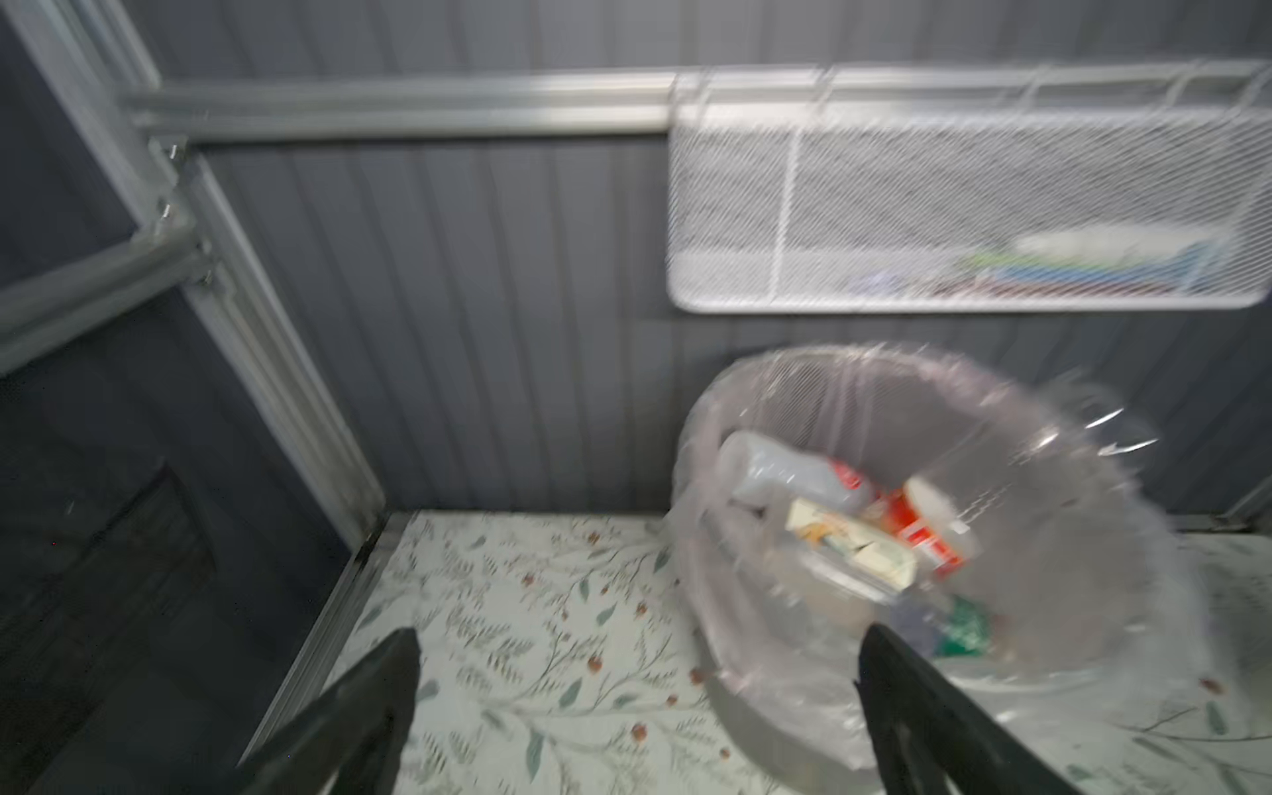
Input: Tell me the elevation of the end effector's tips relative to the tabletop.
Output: 39.7 centimeters
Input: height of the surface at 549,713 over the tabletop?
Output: 0.0 centimeters
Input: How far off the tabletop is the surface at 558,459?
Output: 7.8 centimeters
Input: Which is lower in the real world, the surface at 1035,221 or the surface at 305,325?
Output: the surface at 305,325
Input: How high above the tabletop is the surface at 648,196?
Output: 38.4 centimeters
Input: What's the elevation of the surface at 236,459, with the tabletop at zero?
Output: 18.2 centimeters
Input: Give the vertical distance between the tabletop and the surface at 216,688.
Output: 3.4 centimeters
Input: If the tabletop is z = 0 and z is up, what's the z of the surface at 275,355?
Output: 24.7 centimeters
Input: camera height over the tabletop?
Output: 49.5 centimeters
